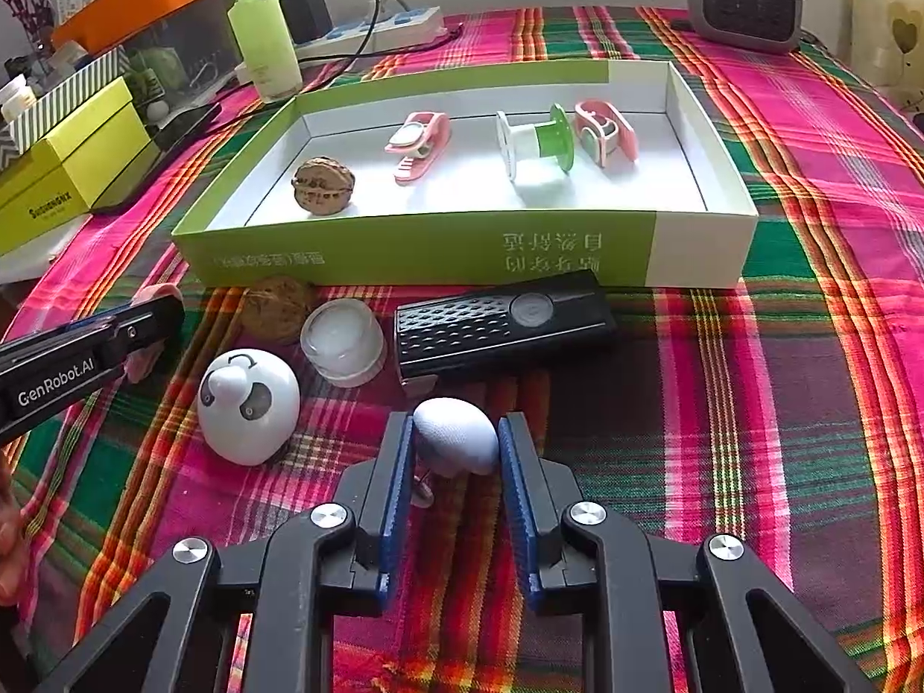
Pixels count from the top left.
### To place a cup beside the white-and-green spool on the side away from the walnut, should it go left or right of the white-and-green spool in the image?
right

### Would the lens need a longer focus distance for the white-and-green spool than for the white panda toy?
yes

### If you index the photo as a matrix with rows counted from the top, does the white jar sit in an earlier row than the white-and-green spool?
no

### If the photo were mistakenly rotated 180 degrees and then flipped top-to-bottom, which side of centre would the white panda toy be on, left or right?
right

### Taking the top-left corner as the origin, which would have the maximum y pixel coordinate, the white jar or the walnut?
the white jar

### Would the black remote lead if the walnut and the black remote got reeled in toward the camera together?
yes

